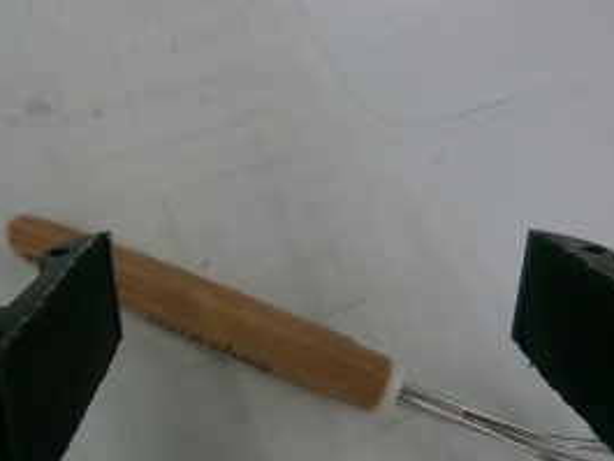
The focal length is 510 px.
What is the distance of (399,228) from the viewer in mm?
179

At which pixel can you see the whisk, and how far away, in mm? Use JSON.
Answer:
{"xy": [237, 334], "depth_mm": 141}

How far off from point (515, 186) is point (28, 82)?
0.595 ft

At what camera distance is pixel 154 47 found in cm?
18.7

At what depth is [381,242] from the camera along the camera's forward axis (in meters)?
0.175

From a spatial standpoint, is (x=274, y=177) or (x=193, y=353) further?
(x=274, y=177)

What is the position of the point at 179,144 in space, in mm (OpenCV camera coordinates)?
(-45, -30, 174)

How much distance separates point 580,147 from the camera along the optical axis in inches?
8.18

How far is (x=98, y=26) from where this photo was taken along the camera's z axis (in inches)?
7.30

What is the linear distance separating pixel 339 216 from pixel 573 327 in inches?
3.89

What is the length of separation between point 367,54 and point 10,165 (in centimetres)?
13.9

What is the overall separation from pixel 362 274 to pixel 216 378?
0.191 feet

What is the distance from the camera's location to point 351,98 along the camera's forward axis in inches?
7.70

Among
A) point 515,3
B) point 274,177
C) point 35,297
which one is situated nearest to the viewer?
point 35,297

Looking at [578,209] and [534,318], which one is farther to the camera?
[578,209]

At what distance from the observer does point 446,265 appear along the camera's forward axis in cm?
17.7

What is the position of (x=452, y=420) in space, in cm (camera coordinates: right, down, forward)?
(4.4, 5.8, 15.7)

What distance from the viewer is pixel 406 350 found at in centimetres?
16.3
